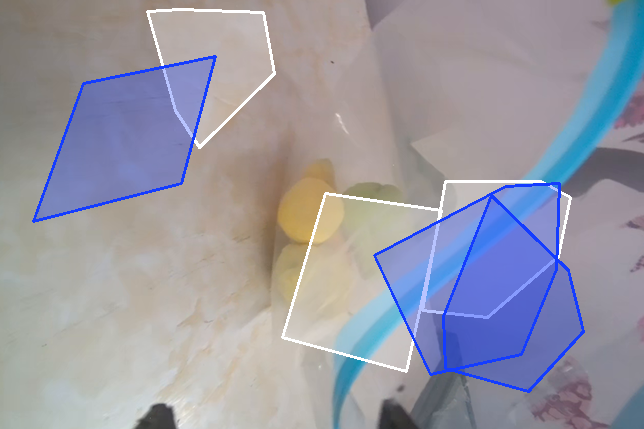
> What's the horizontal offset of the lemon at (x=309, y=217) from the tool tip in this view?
right by 3.7 cm
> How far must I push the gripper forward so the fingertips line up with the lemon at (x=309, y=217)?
21.1 cm
